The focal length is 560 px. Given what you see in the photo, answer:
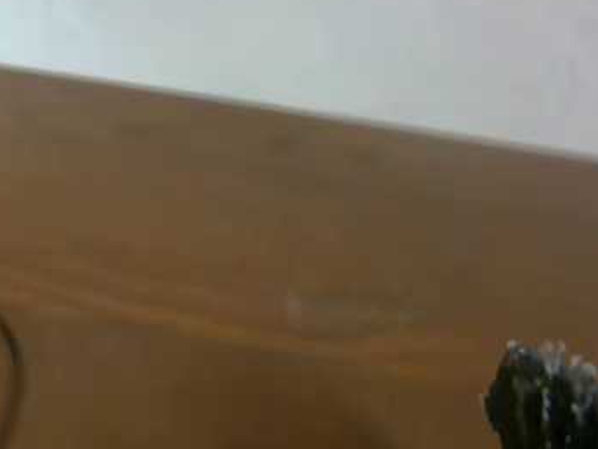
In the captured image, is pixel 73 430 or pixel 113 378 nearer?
pixel 73 430

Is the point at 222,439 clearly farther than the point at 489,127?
No

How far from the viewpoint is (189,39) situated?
1.844 feet

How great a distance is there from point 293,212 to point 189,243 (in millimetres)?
94

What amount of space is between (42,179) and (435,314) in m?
0.297

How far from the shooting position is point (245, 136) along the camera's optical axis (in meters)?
0.533

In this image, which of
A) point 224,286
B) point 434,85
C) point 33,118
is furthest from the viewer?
point 434,85

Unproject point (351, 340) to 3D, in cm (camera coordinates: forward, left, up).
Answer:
(34.1, -2.8, -6.7)

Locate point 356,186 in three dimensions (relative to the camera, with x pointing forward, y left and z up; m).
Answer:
(0.495, -0.046, 0.033)

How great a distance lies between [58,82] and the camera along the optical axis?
55.3 centimetres

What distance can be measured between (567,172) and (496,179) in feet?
0.294

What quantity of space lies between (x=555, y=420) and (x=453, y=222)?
1.320 ft

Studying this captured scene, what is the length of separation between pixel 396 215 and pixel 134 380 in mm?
262

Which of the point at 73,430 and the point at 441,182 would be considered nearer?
the point at 73,430

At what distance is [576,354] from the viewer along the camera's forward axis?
37.6cm

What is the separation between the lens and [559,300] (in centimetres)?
41.9

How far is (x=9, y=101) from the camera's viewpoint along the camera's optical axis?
0.497 metres

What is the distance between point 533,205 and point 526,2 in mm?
194

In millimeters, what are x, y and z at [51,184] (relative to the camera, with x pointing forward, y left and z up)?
(403, 188, 30)

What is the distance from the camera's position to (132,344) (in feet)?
0.985

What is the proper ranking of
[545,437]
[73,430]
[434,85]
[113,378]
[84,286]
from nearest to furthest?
[545,437] → [73,430] → [113,378] → [84,286] → [434,85]

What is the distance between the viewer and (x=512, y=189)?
549mm

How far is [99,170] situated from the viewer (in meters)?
0.433
